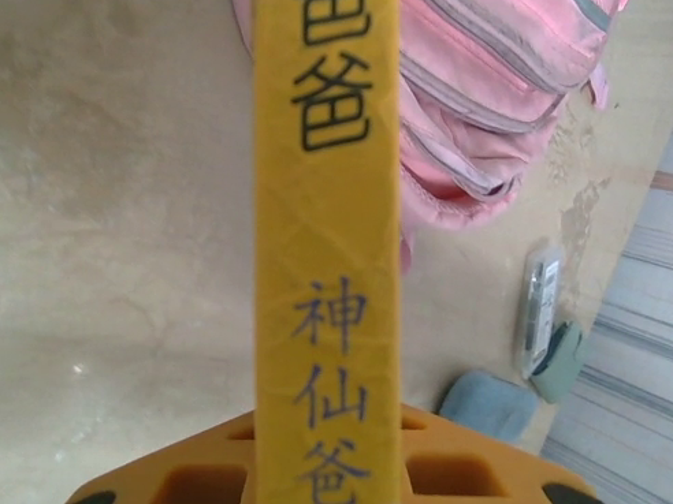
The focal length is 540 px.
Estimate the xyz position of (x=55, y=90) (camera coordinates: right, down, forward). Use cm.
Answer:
(-9.9, -5.7, 18.0)

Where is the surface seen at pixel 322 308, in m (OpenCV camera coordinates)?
(-0.001, 0.005, 0.052)

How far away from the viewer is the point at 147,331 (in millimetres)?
237

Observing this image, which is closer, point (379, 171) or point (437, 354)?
point (379, 171)

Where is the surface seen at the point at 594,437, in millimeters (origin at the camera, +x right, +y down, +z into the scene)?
(351, 253, 745)

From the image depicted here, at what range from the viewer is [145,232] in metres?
0.222

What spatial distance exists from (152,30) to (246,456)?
17.8 cm

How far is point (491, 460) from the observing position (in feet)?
0.233

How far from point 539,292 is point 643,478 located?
377mm

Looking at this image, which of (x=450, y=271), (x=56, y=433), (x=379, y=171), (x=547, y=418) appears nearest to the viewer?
(x=379, y=171)

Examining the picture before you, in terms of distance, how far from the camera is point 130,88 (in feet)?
0.649

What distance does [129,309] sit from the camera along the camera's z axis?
0.746 feet

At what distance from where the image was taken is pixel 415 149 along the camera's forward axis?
0.836 feet

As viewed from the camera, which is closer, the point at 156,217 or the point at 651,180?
the point at 156,217

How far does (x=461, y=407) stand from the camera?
0.444 metres

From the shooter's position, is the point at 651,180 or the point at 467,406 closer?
the point at 467,406

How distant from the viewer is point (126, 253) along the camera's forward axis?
21.8 centimetres

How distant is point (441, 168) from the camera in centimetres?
25.6

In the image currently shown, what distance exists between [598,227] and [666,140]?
201 mm

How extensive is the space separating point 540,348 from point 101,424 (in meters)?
0.439

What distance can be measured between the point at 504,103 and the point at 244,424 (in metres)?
0.266

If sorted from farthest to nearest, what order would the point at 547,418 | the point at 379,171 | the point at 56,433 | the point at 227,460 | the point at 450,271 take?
the point at 547,418, the point at 450,271, the point at 56,433, the point at 227,460, the point at 379,171

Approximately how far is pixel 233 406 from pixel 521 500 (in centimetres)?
24.7
